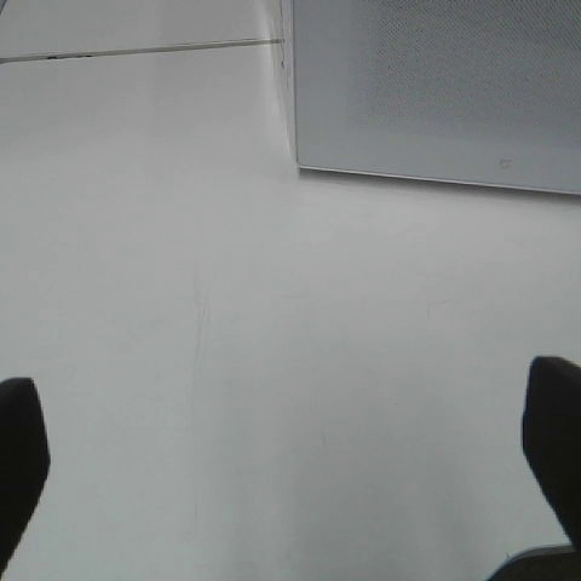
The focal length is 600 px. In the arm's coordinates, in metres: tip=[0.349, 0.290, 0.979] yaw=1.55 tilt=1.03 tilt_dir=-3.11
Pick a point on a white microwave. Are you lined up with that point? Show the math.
White microwave: at (550, 96)
Where the gripper would land if lowered vertically: below the picture
Error right in the picture ≈ 0.182 m
Error up in the picture ≈ 0.319 m
Picture right, in the arm's axes = (cos(yaw), sin(yaw)) = (cos(1.55), sin(1.55)) = (0.021, 1.000)
Picture up, in the arm's axes = (-sin(yaw), cos(yaw)) = (-1.000, 0.021)
Move = error right × picture right + error up × picture up = 0.182 × (0.021, 1.000) + 0.319 × (-1.000, 0.021) = (-0.315, 0.189) m
New position = tip + move = (0.349, 0.290) + (-0.315, 0.189) = (0.034, 0.479) m
Distance to move = √((-0.315)² + 0.189²) = 0.367 m
Lined up (within 0.02 m)? 0.367 ≥ 0.02, so no
